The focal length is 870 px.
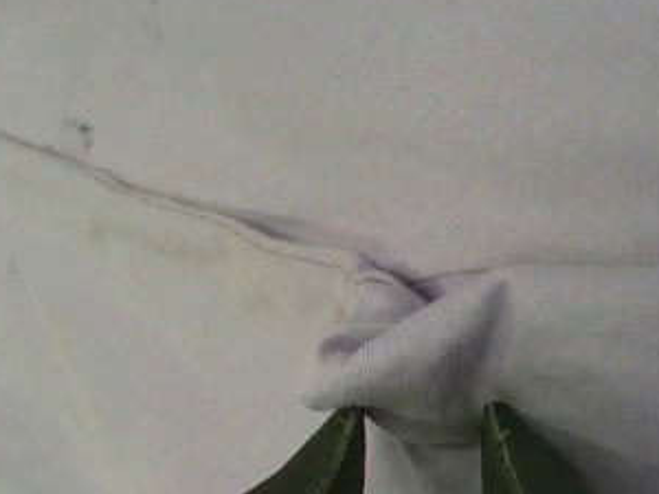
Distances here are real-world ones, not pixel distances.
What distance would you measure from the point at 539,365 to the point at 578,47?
0.170ft

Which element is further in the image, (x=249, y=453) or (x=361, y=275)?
(x=249, y=453)

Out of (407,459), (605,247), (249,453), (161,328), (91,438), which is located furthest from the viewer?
(91,438)

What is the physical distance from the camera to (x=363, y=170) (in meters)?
0.167

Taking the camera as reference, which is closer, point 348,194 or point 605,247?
point 605,247

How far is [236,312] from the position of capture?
0.194 meters

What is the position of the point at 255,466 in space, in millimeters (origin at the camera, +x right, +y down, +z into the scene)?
(-16, 49, 194)

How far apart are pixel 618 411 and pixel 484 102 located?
0.057 m

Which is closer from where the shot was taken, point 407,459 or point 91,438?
point 407,459

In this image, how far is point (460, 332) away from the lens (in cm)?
14.3

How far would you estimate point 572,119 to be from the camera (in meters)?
0.139

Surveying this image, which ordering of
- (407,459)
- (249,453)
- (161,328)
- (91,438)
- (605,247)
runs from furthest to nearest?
(91,438)
(161,328)
(249,453)
(407,459)
(605,247)

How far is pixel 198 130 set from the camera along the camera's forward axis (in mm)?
201

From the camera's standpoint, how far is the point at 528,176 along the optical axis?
144mm

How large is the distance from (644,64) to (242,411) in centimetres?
11.4

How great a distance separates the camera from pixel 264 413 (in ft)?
0.625

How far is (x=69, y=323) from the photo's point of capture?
24.8 centimetres

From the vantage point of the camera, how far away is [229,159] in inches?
7.63

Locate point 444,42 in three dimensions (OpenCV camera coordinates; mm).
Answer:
(21, -36, 155)

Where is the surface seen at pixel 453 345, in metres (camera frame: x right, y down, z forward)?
(0.021, 0.017, 0.144)

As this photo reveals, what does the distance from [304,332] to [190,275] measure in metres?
0.038

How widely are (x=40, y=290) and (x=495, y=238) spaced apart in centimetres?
15.7

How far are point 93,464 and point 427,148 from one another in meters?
0.141
